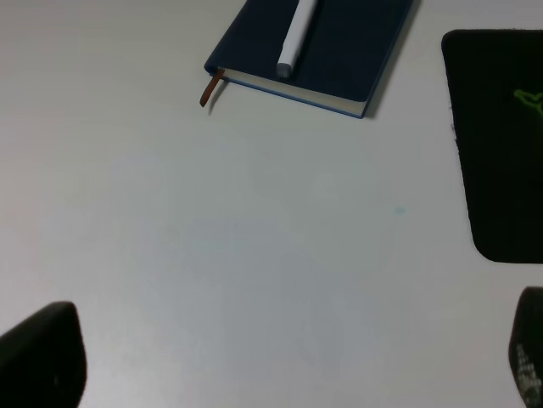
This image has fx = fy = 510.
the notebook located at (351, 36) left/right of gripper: right
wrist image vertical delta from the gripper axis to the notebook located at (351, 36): up: 3.3 cm
